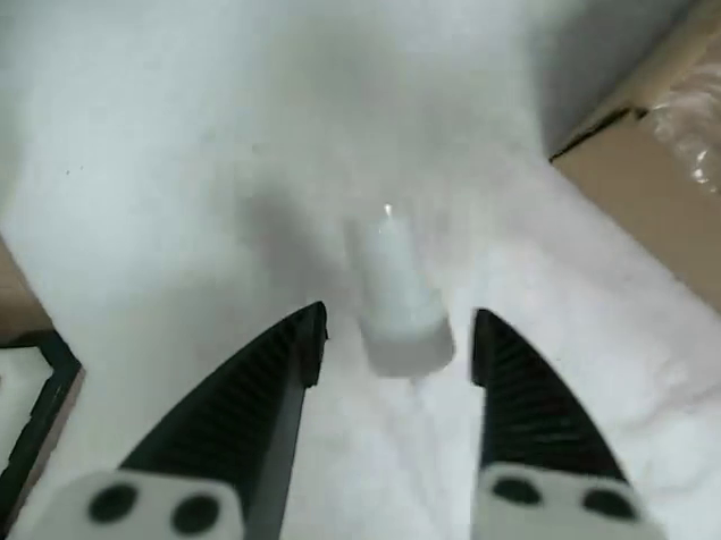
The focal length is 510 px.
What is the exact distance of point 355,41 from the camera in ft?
0.650

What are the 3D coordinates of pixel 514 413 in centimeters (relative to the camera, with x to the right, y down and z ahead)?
(3.0, 2.8, 9.8)

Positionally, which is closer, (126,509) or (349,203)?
(126,509)

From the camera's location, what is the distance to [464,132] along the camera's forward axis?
0.640 ft

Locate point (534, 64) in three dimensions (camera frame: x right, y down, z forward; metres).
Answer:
(0.067, -0.079, 0.196)

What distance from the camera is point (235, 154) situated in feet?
0.649

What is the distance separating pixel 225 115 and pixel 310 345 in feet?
0.365

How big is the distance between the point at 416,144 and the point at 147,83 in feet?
0.349

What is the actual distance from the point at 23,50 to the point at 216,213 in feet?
0.329

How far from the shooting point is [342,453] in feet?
0.615

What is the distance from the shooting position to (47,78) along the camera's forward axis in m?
0.201

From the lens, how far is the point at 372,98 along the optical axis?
0.646 feet

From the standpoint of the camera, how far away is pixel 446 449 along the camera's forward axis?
0.186 meters

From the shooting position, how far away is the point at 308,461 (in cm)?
18.8

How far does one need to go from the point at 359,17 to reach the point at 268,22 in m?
0.035

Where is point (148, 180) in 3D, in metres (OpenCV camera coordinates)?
(-0.081, -0.034, 0.199)

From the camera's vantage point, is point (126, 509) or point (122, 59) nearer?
point (126, 509)

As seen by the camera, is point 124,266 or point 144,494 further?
point 124,266

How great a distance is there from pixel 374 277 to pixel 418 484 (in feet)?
0.253

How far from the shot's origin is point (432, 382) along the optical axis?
0.189m
